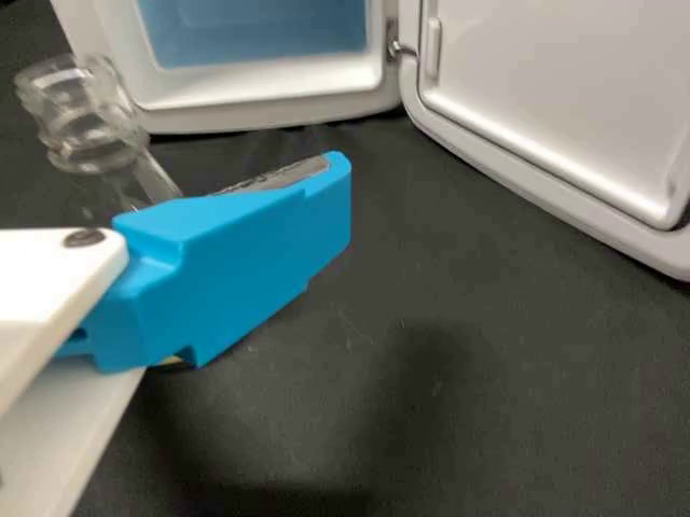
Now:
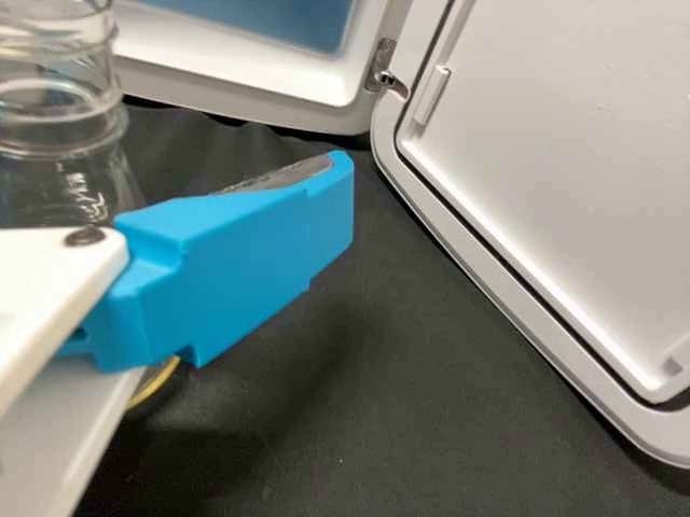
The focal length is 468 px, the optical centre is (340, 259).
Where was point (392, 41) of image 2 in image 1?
[395, 18]
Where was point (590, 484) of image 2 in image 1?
[632, 314]
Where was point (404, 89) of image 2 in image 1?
[414, 53]
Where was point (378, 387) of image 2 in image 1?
[429, 278]
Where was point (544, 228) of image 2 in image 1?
[547, 119]
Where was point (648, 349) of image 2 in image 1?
[654, 185]
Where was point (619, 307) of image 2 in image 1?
[621, 159]
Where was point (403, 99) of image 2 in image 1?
[416, 61]
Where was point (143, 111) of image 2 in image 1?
[231, 141]
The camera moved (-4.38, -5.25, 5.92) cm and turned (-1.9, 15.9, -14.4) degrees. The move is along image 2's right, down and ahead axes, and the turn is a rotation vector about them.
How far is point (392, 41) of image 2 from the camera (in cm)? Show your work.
Same point in image 1: (395, 18)
Lens distortion: small
Corrected for the turn = (395, 18) rotated by (1.9, -15.9, 14.4) degrees = (326, 6)
Parallax in x = 326 - 392 = -66 px
Pixels from centre = 326 - 340 = -14 px
Depth = (focal length × move right - pixels from centre × move ahead) / parallax = (468 × (-4.38) - (-14) × 5.92) / (-66) = (-2049.84 - (-82.88)) / (-66) = -1966.96 / (-66) = 29.8 cm
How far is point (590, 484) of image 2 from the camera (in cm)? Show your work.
Same point in image 1: (632, 314)
Lens distortion: small
Corrected for the turn = (632, 314) rotated by (1.9, -15.9, 14.4) degrees = (458, 340)
Parallax in y = 340 - 484 = -144 px
Pixels from centre = 340 - 259 = 81 px
Depth = (focal length × move down - pixels from centre × move ahead) / parallax = (468 × (-5.25) - 81 × 5.92) / (-144) = (-2457 - 479.52) / (-144) = -2936.52 / (-144) = 20.4 cm
